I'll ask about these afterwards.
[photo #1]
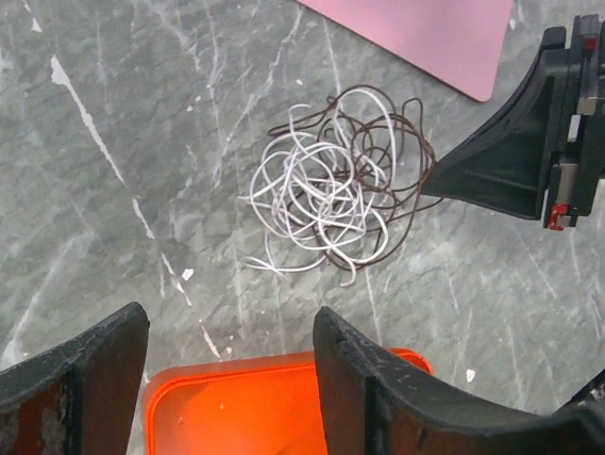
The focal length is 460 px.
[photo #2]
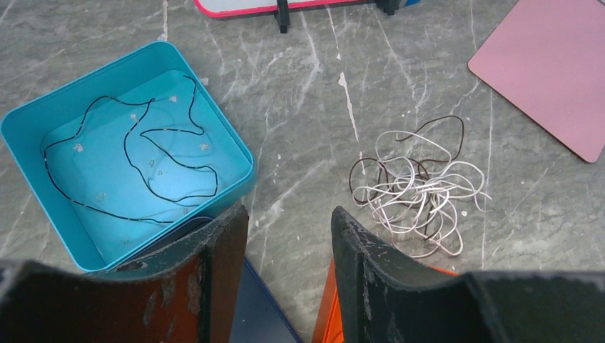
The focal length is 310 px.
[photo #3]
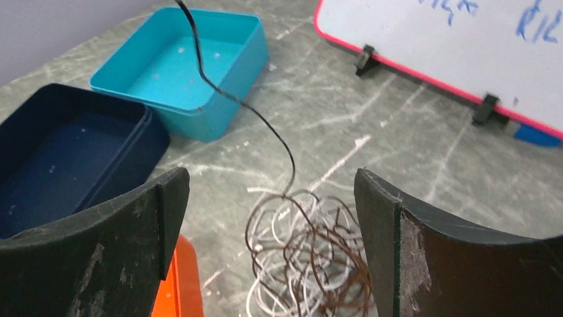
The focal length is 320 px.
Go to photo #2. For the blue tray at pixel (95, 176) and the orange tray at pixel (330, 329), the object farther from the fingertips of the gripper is the blue tray.
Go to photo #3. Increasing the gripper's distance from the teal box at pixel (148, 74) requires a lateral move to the right.
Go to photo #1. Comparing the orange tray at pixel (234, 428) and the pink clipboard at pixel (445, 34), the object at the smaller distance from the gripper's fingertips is the orange tray.
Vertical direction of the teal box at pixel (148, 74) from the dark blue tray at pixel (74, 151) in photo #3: up
